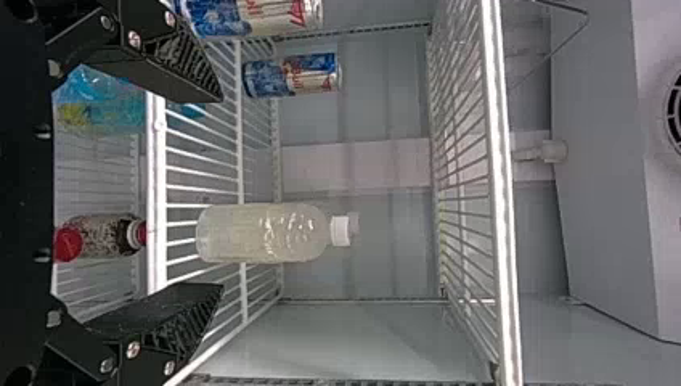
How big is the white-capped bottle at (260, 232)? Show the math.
True span ≈ 15.7 cm
Endpoints: (196, 235), (356, 230)
Span in the image = √((356 − 196)² + (235 − 230)²) = 160 px
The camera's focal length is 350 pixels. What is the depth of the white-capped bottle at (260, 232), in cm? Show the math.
Depth = focal length × true span ÷ span in the image = 350 × 15.7 ÷ 160 = 34.3 cm
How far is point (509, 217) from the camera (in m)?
0.258
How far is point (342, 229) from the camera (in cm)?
34.3
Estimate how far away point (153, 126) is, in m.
0.293
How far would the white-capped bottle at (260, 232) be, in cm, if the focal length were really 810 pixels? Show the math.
Depth = focal length × true span ÷ span in the image = 810 × 15.7 ÷ 160 = 79.5 cm
